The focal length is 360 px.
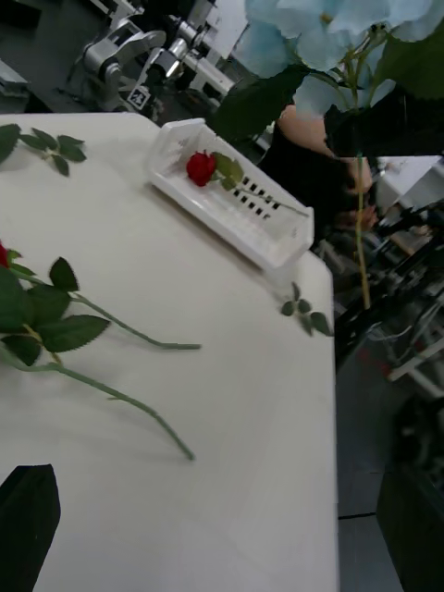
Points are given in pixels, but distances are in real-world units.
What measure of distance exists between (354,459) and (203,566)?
178.4cm

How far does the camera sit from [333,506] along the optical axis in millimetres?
437

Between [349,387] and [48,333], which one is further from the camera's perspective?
[349,387]

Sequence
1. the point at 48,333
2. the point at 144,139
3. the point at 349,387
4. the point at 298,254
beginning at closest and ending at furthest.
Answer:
the point at 48,333
the point at 298,254
the point at 144,139
the point at 349,387

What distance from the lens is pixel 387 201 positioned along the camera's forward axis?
9.719ft

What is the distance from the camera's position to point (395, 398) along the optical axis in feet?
8.324

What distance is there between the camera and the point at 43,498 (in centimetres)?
9.8

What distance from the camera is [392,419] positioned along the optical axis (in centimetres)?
231.8

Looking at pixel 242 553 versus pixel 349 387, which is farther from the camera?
pixel 349 387

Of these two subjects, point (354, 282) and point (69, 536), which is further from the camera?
point (354, 282)

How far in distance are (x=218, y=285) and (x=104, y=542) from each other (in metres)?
0.423

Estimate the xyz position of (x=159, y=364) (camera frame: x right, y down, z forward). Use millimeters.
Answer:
(-71, 81, 426)

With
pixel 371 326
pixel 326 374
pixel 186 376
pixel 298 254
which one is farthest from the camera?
pixel 371 326

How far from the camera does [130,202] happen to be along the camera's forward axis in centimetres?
64.8

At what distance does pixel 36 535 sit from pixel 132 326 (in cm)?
35.6

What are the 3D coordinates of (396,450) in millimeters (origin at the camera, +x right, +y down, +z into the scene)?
(1002, 876, 2045)

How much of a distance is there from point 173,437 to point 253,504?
0.110 metres

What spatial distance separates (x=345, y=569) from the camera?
4.401ft

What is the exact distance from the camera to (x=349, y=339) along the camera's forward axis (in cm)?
109.8

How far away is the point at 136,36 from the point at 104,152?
1.566 m

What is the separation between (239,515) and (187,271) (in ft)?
1.198

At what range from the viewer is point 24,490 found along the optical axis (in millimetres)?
89

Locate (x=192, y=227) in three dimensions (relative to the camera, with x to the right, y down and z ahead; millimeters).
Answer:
(-54, -138, 725)
